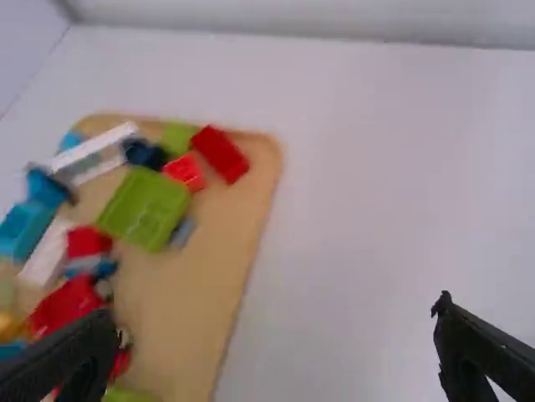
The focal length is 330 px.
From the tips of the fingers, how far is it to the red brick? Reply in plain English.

Estimated at 0.253 meters.

